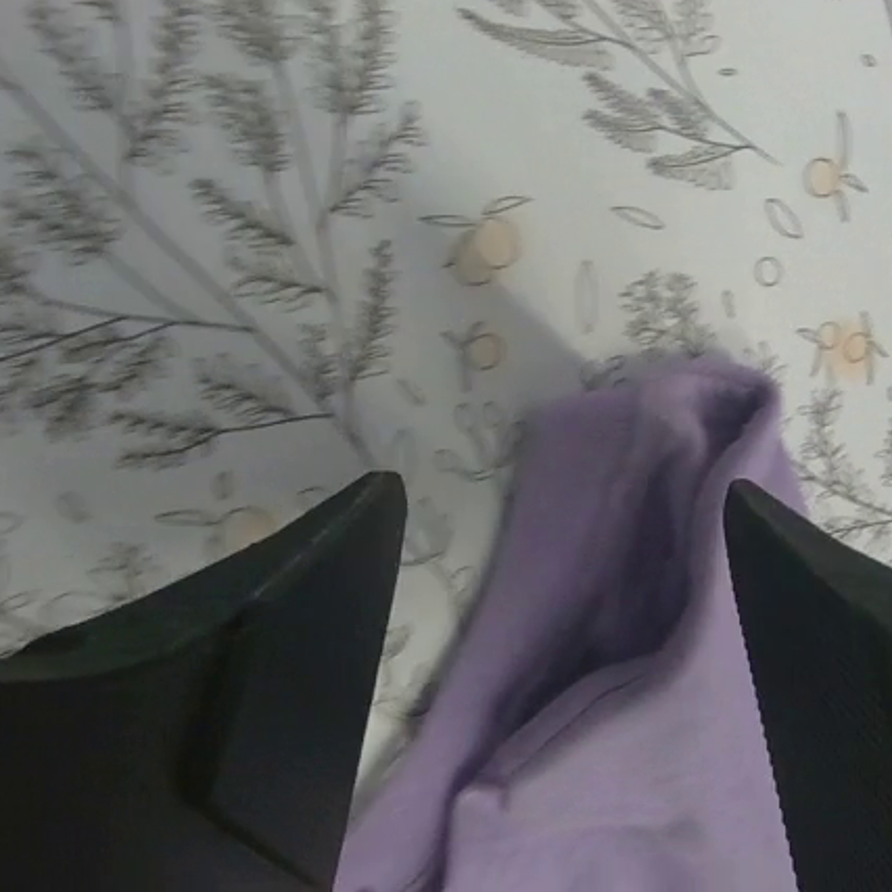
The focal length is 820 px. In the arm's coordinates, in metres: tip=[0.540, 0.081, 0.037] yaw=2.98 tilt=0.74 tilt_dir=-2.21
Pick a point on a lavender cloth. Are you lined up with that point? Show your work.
Lavender cloth: pixel (588, 755)
Where the gripper would land, going straight down: (523, 468)
Error right in the picture ≈ 0.010 m
Error up in the picture ≈ -0.062 m
Picture right, in the arm's axes = (cos(yaw), sin(yaw)) = (cos(2.98), sin(2.98)) = (-0.987, 0.161)
Picture up, in the arm's axes = (-sin(yaw), cos(yaw)) = (-0.161, -0.987)
Move = error right × picture right + error up × picture up = 0.010 × (-0.987, 0.161) + (-0.062) × (-0.161, -0.987) = (0.000, 0.063) m
New position = tip + move = (0.540, 0.081) + (0.000, 0.063) = (0.540, 0.144) m
Length of the move = √(0.000² + 0.063²) = 0.063 m
Lined up (within 0.02 m)? 0.063 ≥ 0.02, so no
